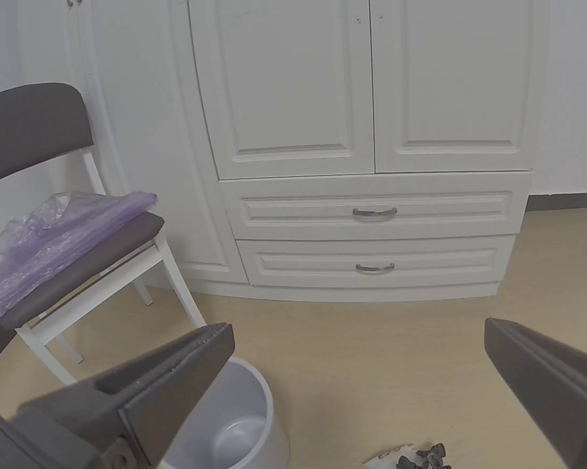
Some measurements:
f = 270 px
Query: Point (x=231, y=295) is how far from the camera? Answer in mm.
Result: Its depth is about 982mm.
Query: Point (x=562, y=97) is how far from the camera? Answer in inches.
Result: Estimated at 28.5in.
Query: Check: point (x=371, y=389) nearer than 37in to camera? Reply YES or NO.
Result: YES
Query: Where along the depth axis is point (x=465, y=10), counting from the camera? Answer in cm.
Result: About 35.5cm.
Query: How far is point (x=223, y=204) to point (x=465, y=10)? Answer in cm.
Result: approx 73.8cm
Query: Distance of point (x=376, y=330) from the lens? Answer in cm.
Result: The depth is 76.9cm.
